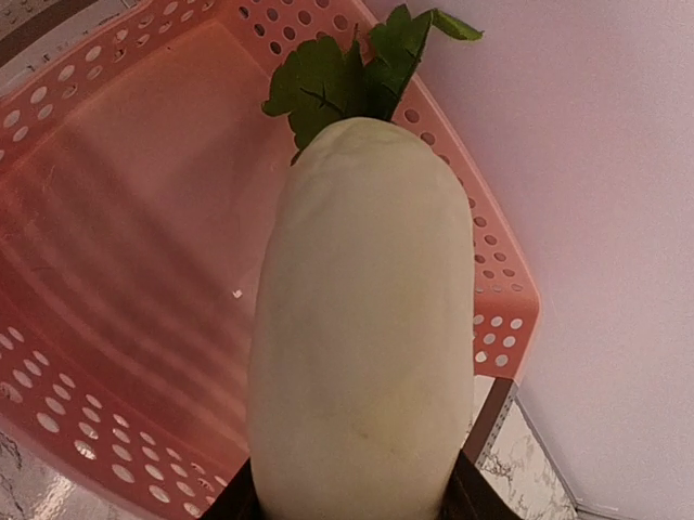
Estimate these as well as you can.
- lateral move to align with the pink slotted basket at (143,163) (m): left by 0.107
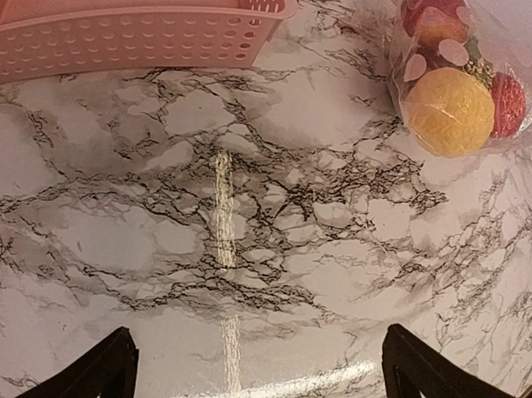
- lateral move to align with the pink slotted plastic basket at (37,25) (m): left by 0.146
